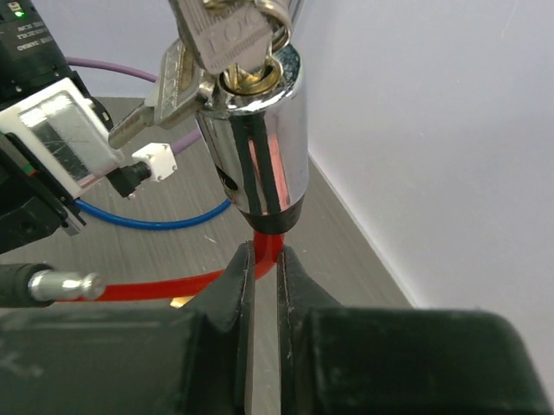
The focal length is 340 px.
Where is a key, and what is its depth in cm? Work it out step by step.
Location: (228, 36)
Opposite edges: (181, 37), (271, 37)
Apparent size = 271 - 181 = 90 px
Physical size ≈ 1.9 cm
Depth = focal length × physical size / apparent size = 340 × 1.9 / 90 = 7.2 cm
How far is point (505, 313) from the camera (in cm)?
53.4
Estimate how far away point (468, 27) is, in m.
0.523
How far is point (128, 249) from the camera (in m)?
0.539
